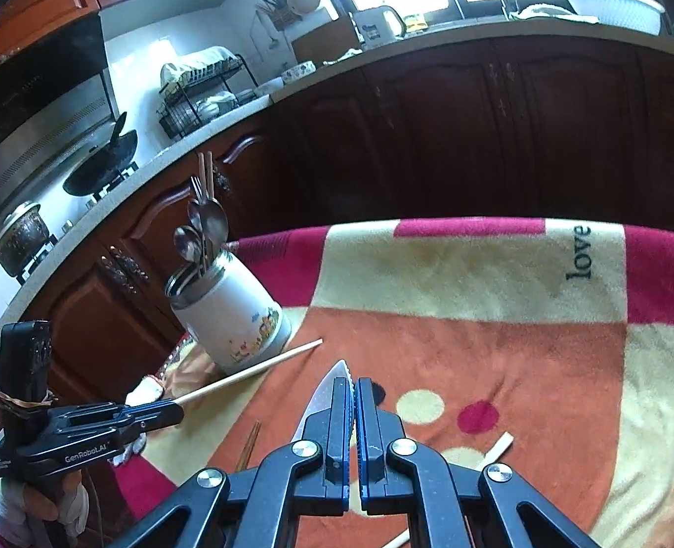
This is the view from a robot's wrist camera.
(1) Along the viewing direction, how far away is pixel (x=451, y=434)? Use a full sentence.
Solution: The range from the camera to pixel (x=451, y=434) is 0.191 m.
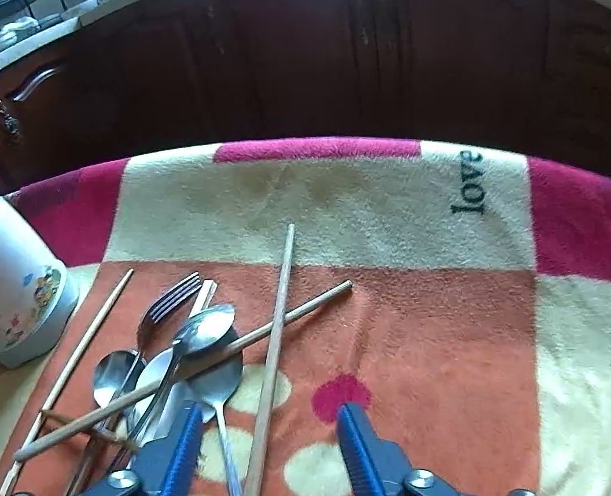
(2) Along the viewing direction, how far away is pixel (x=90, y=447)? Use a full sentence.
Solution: The range from the camera to pixel (x=90, y=447) is 0.158 m.
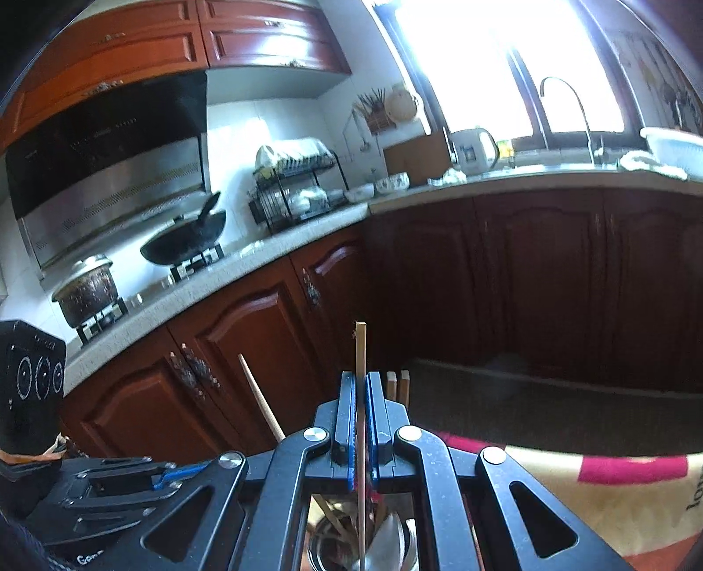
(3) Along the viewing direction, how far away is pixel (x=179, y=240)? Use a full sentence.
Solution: The range from the camera to pixel (x=179, y=240) is 0.657 m.
